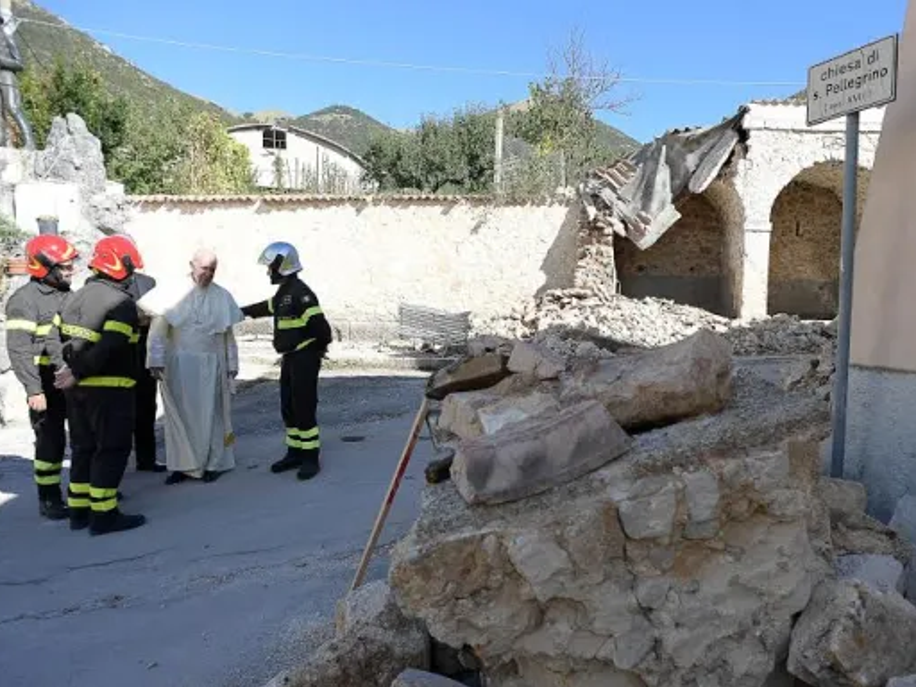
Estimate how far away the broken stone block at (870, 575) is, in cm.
244.9
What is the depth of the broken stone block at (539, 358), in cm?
295.3
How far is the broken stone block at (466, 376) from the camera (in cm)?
315.4
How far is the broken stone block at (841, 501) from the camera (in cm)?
291.2
